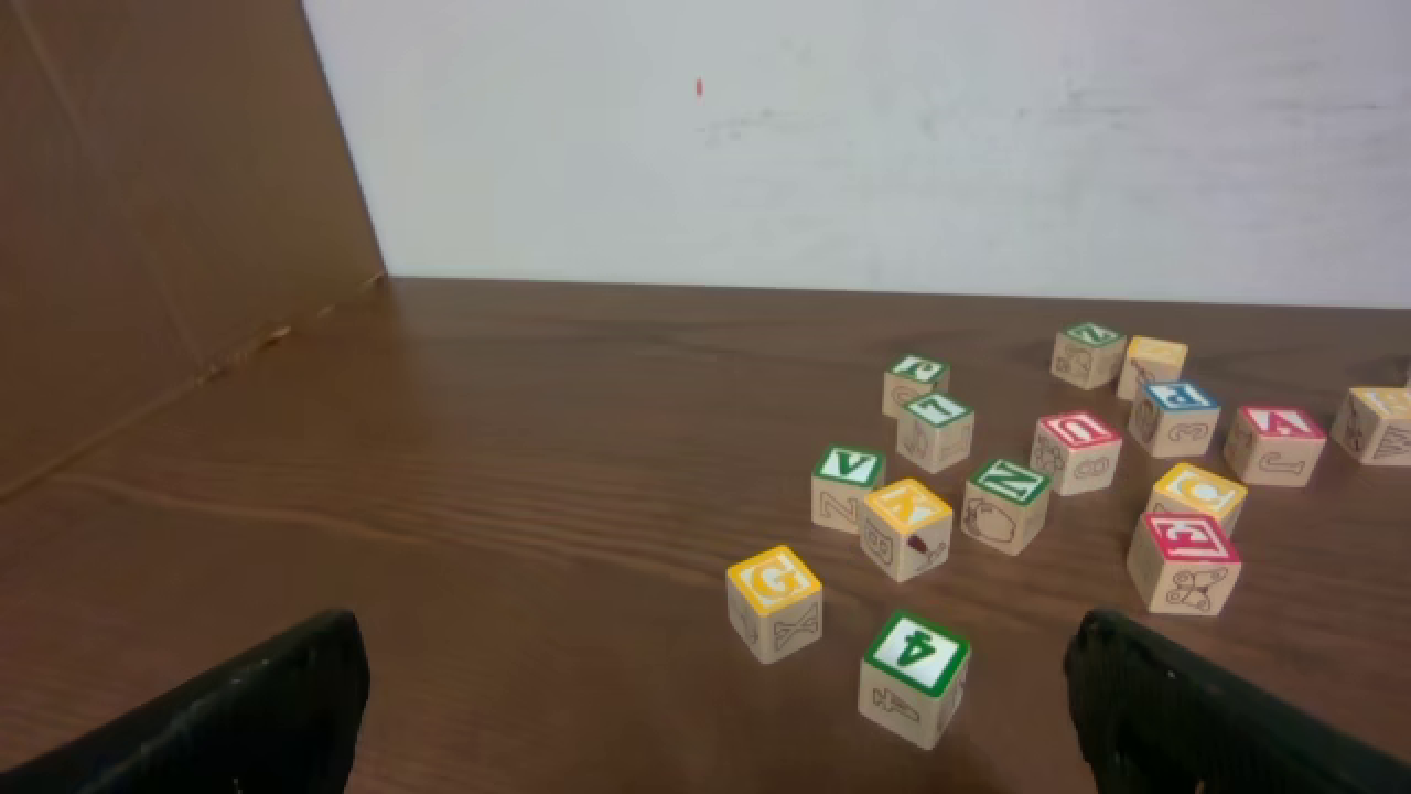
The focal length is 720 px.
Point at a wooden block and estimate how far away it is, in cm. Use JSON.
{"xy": [918, 653], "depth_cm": 25.6}
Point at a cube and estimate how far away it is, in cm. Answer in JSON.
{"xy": [1182, 559], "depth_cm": 28.5}
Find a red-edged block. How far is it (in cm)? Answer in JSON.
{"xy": [1074, 453], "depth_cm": 35.2}
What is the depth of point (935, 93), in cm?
52.2
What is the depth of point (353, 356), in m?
0.579
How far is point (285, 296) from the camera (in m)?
0.625
